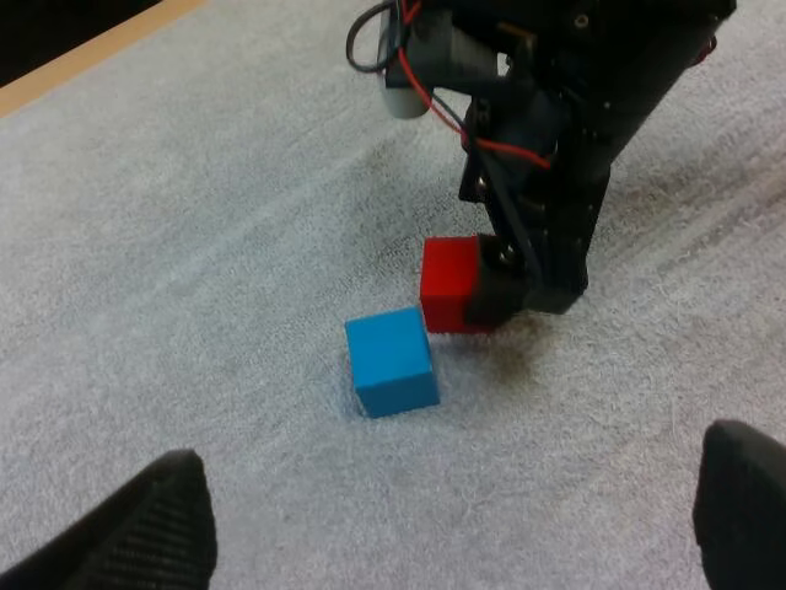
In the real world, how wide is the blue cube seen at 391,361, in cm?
About 3.9 centimetres across.

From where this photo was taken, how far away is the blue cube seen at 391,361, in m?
0.360 metres from the camera.

